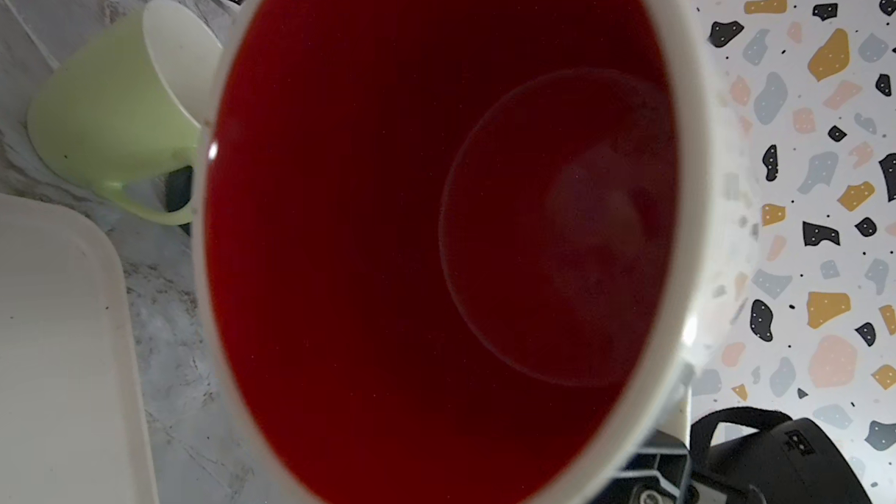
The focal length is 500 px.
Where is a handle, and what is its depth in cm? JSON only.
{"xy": [113, 190], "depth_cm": 31.0}
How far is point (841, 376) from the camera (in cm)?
60.7
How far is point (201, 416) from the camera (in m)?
0.341
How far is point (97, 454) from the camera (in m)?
0.264
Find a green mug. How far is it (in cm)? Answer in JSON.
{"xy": [118, 113], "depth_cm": 26.6}
